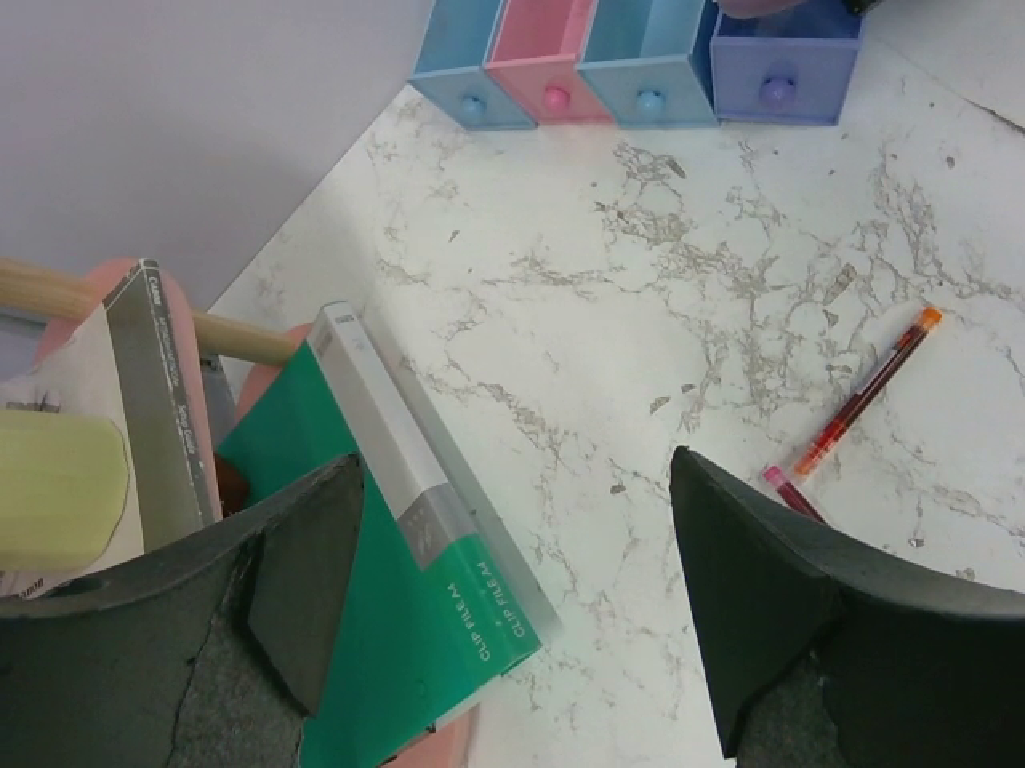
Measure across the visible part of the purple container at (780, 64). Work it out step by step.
True span ~ 7.3 cm
Opposite edges: (711, 62), (854, 62)
Span in pixels = 854 - 711 = 143 px
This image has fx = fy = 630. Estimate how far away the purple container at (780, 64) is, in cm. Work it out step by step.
Distance = focal length * true span / span in pixels = 630 * 7.3 / 143 = 32.2 cm
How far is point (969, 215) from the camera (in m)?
0.336
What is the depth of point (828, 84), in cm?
33.8
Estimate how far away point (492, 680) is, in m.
0.384
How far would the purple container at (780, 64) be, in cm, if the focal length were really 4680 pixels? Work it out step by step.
Distance = focal length * true span / span in pixels = 4680 * 7.3 / 143 = 238.9 cm
